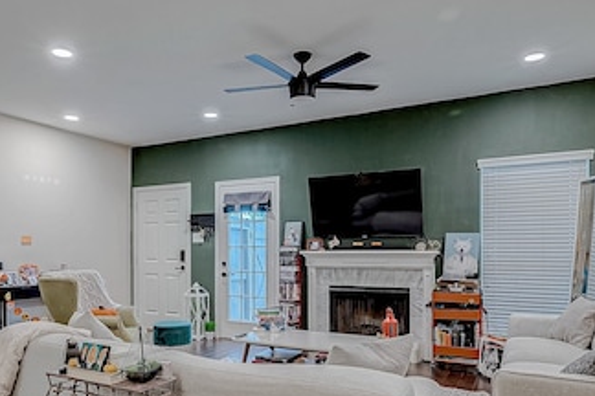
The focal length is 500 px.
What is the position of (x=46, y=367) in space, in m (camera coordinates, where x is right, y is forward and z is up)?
(-1.38, 2.49, -0.93)

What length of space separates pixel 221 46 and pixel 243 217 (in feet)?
10.2

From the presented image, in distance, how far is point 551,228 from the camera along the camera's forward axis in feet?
16.8

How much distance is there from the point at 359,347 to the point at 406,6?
233cm

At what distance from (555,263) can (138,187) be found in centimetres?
550

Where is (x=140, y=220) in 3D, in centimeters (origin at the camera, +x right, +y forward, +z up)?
(-241, 731, -37)

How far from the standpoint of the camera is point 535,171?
5.23 m

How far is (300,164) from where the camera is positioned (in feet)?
20.9

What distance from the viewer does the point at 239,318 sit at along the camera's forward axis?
663 centimetres

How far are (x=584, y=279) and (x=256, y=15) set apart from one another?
12.4ft

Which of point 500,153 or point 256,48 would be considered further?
point 500,153

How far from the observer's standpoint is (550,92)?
5260mm

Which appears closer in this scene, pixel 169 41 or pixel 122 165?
pixel 169 41

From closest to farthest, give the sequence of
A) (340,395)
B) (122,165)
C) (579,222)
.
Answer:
(340,395), (579,222), (122,165)

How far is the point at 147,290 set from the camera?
7.16 m

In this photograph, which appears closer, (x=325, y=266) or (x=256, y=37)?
(x=256, y=37)

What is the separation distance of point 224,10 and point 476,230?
137 inches

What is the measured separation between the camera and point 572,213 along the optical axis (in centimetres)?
507

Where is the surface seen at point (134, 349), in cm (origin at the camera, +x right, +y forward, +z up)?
(-82, 234, -76)

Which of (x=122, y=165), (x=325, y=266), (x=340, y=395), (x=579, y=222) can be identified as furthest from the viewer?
(x=122, y=165)

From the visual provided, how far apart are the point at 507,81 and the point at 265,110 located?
246 cm

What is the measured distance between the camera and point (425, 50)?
13.8 ft

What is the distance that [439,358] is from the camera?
5.07 metres
